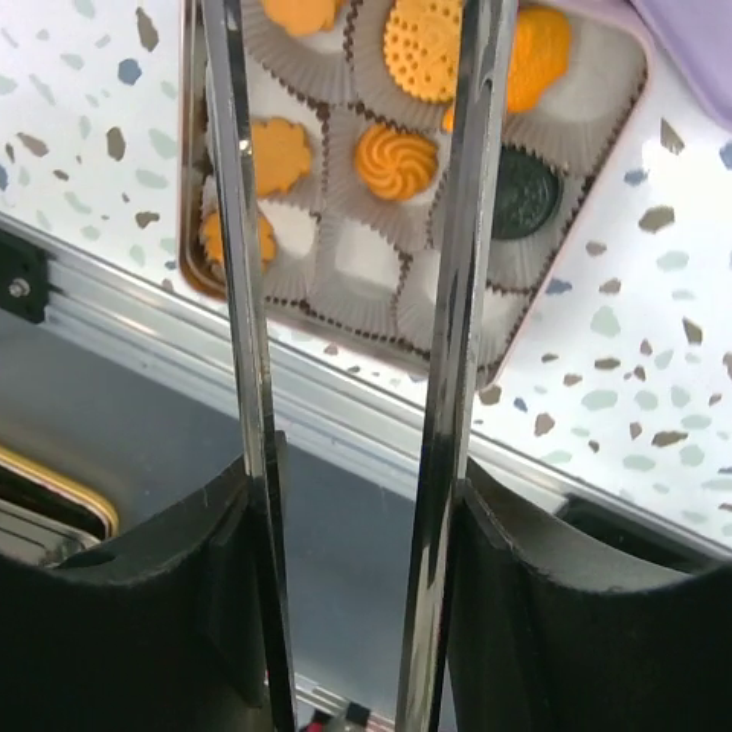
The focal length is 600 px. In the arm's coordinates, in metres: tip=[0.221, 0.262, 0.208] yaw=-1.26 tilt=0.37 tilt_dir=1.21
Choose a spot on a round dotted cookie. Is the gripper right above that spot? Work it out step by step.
Round dotted cookie: pixel (421, 34)
Going straight down, the gripper lands at: (475, 180)
Offset right in the image ≈ -0.026 m
Offset up in the image ≈ 0.068 m
Image right, in the arm's axes = (cos(yaw), sin(yaw)) = (cos(-1.26), sin(-1.26)) = (0.306, -0.952)
Image up, in the arm's axes = (-sin(yaw), cos(yaw)) = (0.952, 0.306)
Move = offset right × image right + offset up × image up = -0.026 × (0.306, -0.952) + 0.068 × (0.952, 0.306) = (0.057, 0.046) m
New position = tip + move = (0.221, 0.262) + (0.057, 0.046) = (0.278, 0.308) m
Length of the move = √(0.057² + 0.046²) = 0.073 m
Lined up (within 0.02 m)? 0.073 ≥ 0.02, so no
